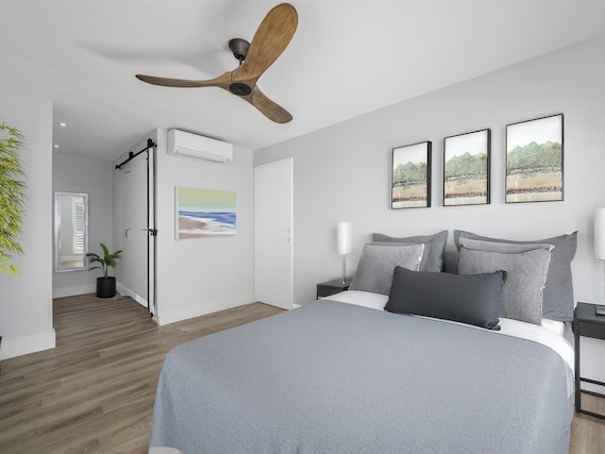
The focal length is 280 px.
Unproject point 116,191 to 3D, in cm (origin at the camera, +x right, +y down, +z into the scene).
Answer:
(-339, -64, 526)

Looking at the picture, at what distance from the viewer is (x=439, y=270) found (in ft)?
7.34

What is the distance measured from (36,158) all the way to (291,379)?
3.28 meters

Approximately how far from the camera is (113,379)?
2.27m

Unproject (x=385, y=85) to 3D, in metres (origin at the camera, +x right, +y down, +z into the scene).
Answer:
(0.76, -1.28, 2.49)

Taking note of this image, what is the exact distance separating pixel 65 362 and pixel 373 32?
3641 millimetres

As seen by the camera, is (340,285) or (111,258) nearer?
(340,285)

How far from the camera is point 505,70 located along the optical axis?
2.17 meters

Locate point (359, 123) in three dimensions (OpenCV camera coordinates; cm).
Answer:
(67, -119, 318)

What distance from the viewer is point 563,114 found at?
6.29 feet

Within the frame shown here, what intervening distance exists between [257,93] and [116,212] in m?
4.50

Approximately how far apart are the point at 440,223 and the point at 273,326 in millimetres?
1812

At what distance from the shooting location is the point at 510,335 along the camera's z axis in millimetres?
1456

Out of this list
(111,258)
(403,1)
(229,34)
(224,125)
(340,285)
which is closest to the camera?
(403,1)

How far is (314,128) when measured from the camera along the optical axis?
3584 mm

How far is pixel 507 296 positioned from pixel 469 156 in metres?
1.22

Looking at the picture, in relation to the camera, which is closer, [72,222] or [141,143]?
[141,143]

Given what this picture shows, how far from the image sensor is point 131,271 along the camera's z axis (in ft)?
15.1

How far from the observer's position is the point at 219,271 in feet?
13.7

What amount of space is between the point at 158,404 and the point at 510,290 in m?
2.05

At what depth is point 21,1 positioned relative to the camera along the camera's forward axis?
5.40 ft

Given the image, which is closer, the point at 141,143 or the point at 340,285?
the point at 340,285

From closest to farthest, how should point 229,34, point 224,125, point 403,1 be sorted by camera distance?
1. point 403,1
2. point 229,34
3. point 224,125
